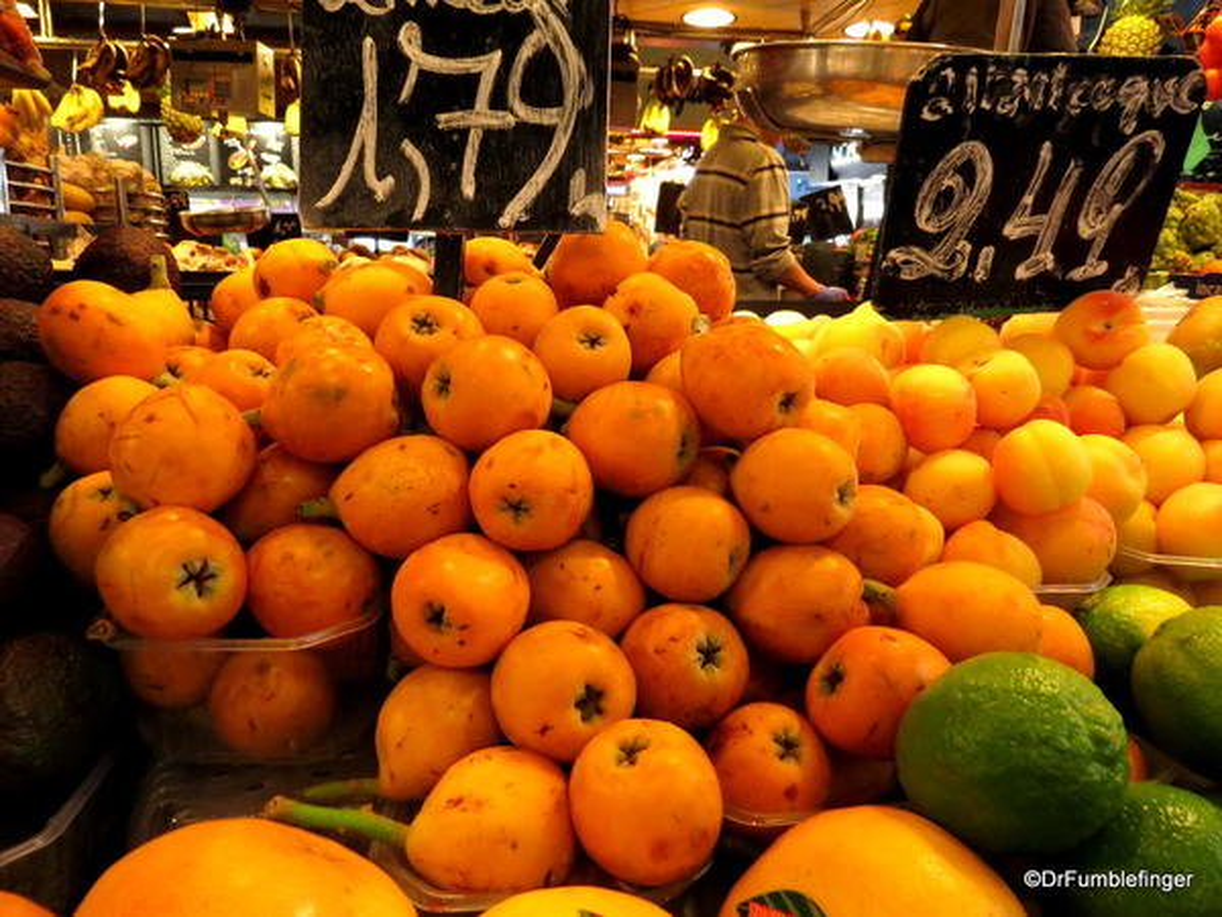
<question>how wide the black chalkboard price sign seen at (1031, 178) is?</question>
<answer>151 millimetres</answer>
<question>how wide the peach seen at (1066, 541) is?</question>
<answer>42 millimetres</answer>
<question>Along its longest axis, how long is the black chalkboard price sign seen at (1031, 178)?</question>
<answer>216 millimetres</answer>
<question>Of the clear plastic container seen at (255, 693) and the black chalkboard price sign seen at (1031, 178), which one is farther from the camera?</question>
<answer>the black chalkboard price sign</answer>
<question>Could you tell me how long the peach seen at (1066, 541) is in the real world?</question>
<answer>60 millimetres</answer>
